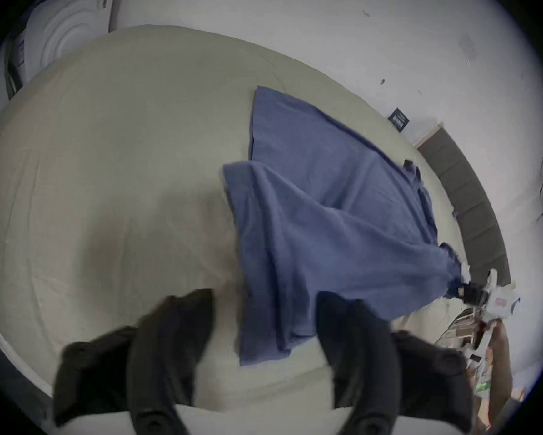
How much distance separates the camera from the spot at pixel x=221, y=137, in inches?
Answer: The depth of the spot at pixel x=221, y=137 is 6.9 inches.
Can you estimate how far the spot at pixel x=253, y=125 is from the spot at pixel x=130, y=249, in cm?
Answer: The direct distance between the spot at pixel x=130, y=249 and the spot at pixel x=253, y=125 works out to 19.0 centimetres.
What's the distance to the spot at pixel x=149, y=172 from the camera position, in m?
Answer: Measured from the camera, the spot at pixel x=149, y=172 is 0.126 metres away.
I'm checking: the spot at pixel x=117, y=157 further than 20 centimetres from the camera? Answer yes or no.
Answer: no
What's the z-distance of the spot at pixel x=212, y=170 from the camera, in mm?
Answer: From the viewpoint of this photo, the spot at pixel x=212, y=170 is 153 millimetres away.
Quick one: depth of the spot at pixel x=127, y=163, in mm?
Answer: Along the camera's viewing axis, the spot at pixel x=127, y=163 is 118 millimetres out.
